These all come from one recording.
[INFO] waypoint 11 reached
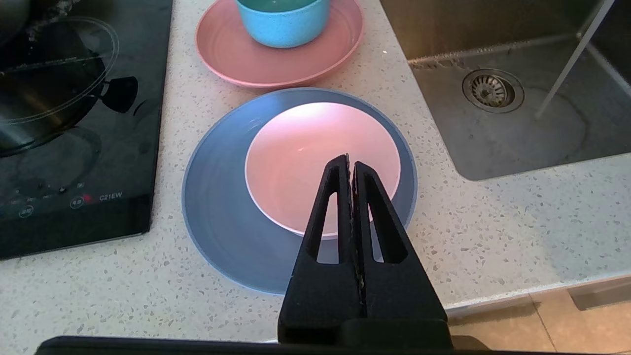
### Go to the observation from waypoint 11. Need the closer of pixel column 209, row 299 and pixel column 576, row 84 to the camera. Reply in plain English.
Should be pixel column 209, row 299.

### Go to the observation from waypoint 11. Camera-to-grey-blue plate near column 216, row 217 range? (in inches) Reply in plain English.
The grey-blue plate near column 216, row 217 sits about 10.6 inches away.

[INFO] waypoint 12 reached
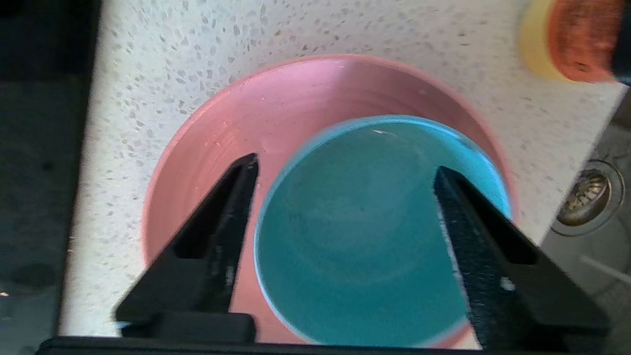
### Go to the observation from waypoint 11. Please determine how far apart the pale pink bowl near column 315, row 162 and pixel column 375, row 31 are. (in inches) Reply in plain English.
It's about 8.5 inches.

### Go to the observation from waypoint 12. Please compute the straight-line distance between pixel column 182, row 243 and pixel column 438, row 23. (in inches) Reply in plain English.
6.8 inches or so.

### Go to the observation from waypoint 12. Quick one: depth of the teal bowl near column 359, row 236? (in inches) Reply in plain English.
7.6 inches, roughly.

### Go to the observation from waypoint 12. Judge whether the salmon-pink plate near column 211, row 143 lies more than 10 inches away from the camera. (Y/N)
N

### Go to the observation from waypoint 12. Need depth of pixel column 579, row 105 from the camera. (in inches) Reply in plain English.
I'd say 7.4 inches.

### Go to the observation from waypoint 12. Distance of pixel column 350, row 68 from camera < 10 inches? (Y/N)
Y

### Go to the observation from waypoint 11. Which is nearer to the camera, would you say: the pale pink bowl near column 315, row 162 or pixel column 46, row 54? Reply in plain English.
That's the pale pink bowl near column 315, row 162.

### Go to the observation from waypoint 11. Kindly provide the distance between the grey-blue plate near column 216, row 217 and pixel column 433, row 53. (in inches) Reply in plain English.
Somewhere around 22.8 inches.

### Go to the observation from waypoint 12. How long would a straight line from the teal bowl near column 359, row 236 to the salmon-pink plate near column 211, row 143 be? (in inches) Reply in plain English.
roughly 4.0 inches

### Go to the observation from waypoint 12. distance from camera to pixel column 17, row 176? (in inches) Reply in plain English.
The camera is 6.6 inches from pixel column 17, row 176.

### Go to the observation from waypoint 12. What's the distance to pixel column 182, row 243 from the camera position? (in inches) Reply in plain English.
Around 3.3 inches.

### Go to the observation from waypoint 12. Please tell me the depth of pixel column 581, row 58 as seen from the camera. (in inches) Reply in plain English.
Estimated at 5.9 inches.

